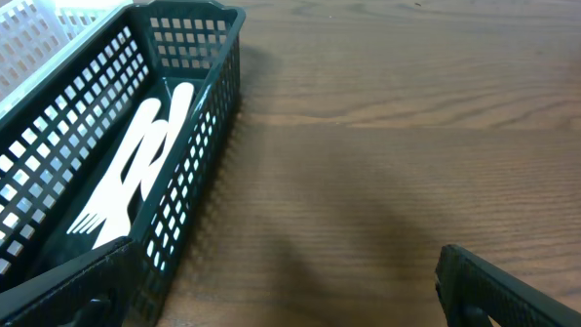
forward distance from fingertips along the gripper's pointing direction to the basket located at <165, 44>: 0.282 m
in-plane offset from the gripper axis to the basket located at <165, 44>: left: 0.132 m / up: 0.034 m
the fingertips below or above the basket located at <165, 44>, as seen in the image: below
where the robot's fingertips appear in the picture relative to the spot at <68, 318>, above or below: above
